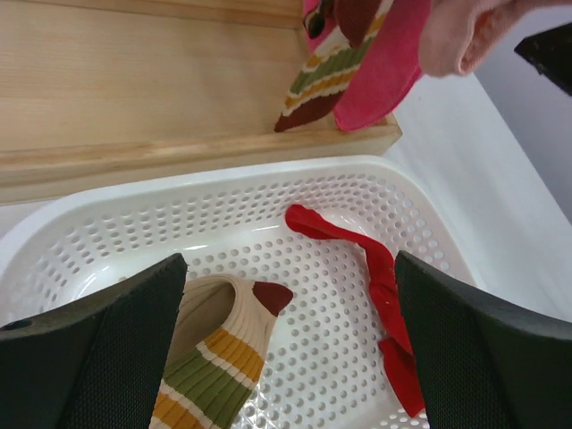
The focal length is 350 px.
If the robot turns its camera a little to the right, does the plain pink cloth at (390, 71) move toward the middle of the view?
yes
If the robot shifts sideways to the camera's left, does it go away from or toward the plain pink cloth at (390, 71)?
away from
